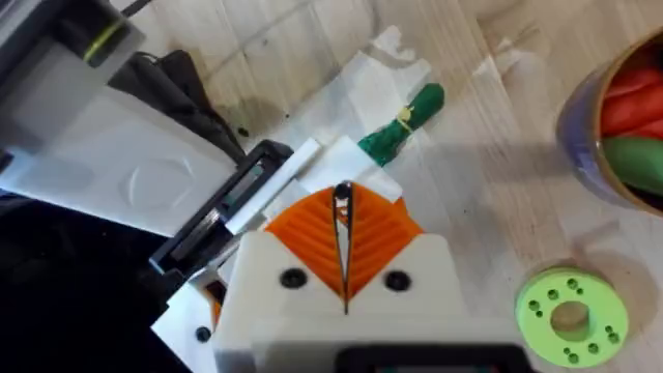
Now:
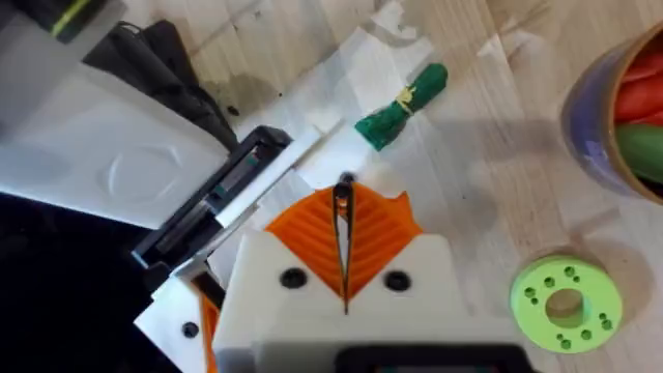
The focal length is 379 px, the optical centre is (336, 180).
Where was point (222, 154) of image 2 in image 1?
[230, 167]
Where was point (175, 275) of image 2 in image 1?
[189, 282]
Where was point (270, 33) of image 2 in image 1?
[277, 59]
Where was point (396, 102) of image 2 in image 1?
[396, 120]
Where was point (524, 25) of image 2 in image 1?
[516, 45]
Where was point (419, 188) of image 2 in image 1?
[421, 203]
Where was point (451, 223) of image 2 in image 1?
[453, 237]
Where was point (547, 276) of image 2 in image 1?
[550, 288]
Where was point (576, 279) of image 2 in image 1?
[579, 291]
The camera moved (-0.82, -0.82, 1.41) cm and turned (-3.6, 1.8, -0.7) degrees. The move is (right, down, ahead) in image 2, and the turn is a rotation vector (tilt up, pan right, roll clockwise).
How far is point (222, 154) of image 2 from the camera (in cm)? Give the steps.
Same point in image 1: (230, 167)
Lens distortion: small
With the camera's turn undone = (230, 167) rotated by (3.6, -1.8, 0.7) degrees = (217, 141)
Disparity in y = 141 − 154 = -13 px
Pixels from centre = 141 − 180 = -39 px
Depth = (focal length × move down − pixels from centre × move ahead) / disparity = (379 × (-0.82) − (-39) × 1.41) / (-13) = (-310.78 − (-54.99)) / (-13) = -255.79 / (-13) = 19.7 cm
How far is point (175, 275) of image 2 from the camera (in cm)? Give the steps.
Same point in image 1: (189, 282)
Lens distortion: small
With the camera's turn undone = (189, 282) rotated by (3.6, -1.8, 0.7) degrees = (176, 256)
Disparity in y = 256 − 275 = -19 px
Pixels from centre = 256 − 180 = 76 px
Depth = (focal length × move down − pixels from centre × move ahead) / disparity = (379 × (-0.82) − 76 × 1.41) / (-19) = (-310.78 − 107.16) / (-19) = -417.94 / (-19) = 22.0 cm
